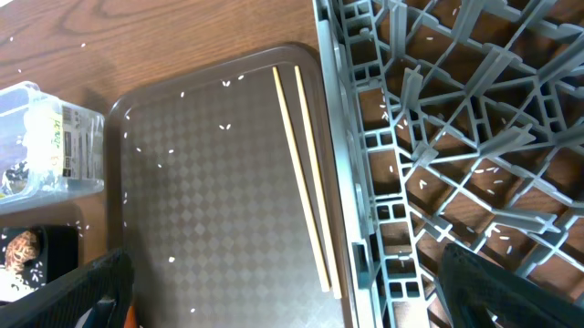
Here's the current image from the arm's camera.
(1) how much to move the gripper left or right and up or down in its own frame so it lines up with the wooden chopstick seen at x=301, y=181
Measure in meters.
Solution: right by 0.011 m; down by 0.072 m
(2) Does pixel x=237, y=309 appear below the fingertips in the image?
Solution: yes
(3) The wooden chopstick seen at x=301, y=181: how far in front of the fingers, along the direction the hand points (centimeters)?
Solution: 19.5 cm
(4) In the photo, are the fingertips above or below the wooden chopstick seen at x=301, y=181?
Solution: below
